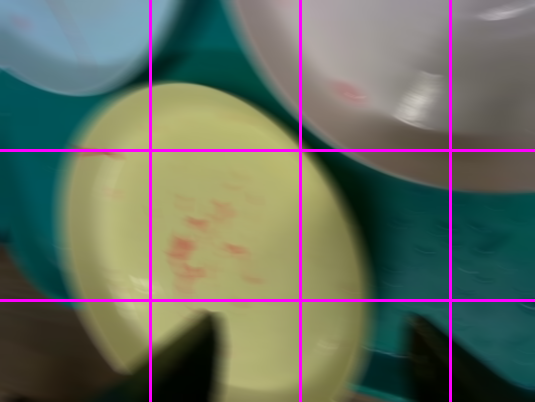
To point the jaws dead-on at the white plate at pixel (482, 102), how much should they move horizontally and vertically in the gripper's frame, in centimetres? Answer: Lining up the fingers on the white plate at pixel (482, 102) means moving them 6.1 cm to the right and 4.9 cm up.
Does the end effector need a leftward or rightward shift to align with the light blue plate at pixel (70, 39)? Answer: The light blue plate at pixel (70, 39) is positioned to the gripper's left.
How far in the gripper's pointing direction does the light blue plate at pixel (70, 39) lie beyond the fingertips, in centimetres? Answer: Only counting the approach direction, the light blue plate at pixel (70, 39) is forward of the fingertip plane by 14.2 cm.
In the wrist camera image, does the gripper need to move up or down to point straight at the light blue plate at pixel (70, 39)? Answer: In the camera picture, the jaws need to travel toward the light blue plate at pixel (70, 39) by going up.
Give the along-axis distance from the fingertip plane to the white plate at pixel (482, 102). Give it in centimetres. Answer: The along-axis distance from the fingertips to the white plate at pixel (482, 102) works out to 6.1 cm.
